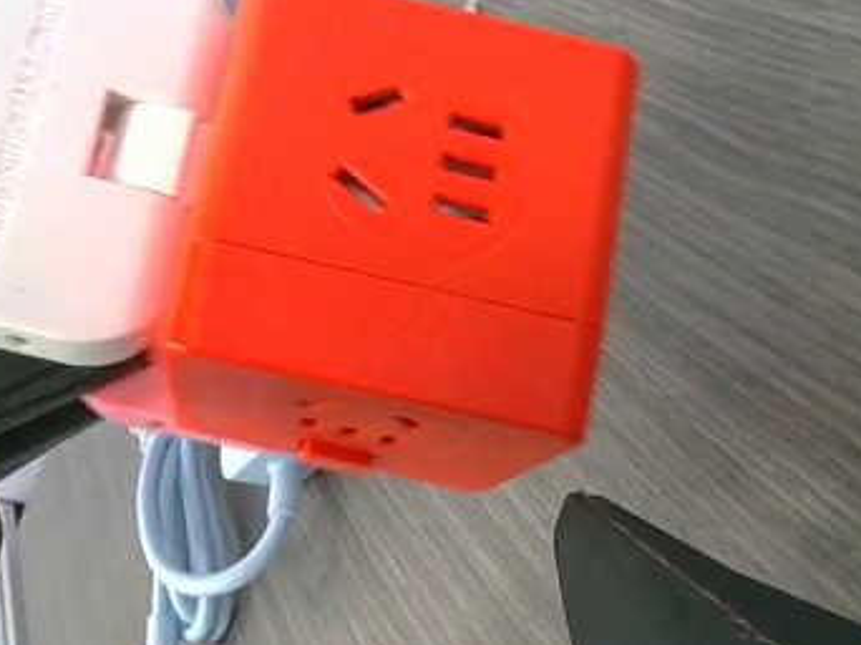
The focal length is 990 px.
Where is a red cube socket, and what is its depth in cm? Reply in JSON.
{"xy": [396, 270], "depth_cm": 13.2}
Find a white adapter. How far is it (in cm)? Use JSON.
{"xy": [21, 84], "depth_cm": 14.6}
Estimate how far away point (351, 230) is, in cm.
13.2
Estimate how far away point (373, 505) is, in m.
0.301
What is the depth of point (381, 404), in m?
0.134
